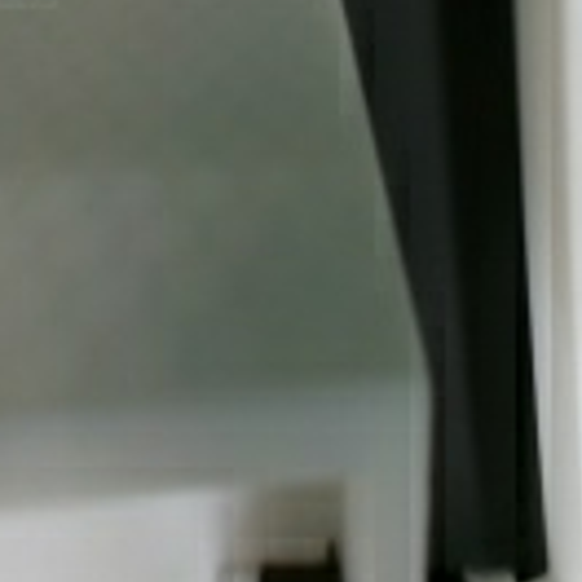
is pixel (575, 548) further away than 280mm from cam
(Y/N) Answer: N
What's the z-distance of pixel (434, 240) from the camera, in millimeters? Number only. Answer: 185
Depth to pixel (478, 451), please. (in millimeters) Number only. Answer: 203
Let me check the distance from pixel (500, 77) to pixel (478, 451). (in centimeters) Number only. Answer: 6
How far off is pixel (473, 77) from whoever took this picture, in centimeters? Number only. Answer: 17
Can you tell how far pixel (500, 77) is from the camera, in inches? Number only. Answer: 7
